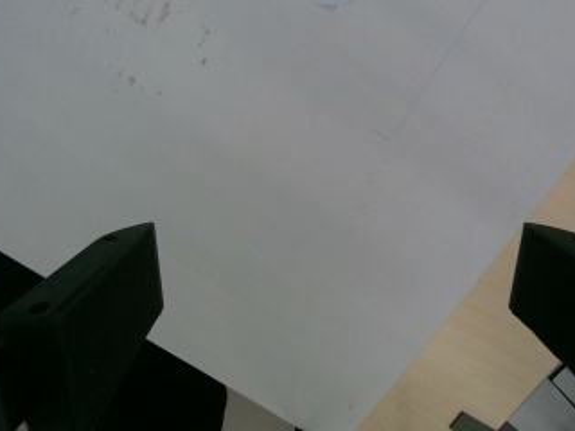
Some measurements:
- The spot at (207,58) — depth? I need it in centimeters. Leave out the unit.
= 31.3
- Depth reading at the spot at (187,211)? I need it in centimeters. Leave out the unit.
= 34.1
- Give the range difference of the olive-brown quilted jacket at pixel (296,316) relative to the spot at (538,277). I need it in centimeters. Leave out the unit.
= can't see any olive-brown quilted jacket
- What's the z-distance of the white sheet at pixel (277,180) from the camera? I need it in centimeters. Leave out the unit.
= 32.9
